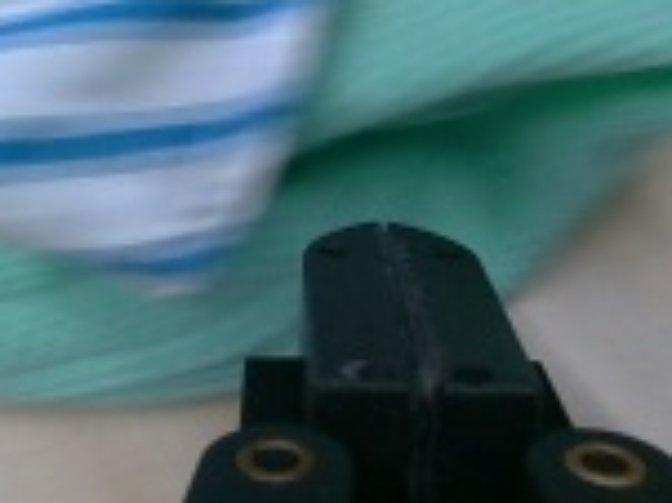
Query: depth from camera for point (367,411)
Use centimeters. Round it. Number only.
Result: 8
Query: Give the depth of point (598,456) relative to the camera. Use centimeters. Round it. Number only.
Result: 7
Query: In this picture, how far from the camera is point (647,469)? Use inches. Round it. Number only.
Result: 3
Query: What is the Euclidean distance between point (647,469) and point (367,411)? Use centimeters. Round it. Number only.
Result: 2
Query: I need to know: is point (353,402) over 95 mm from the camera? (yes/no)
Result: No
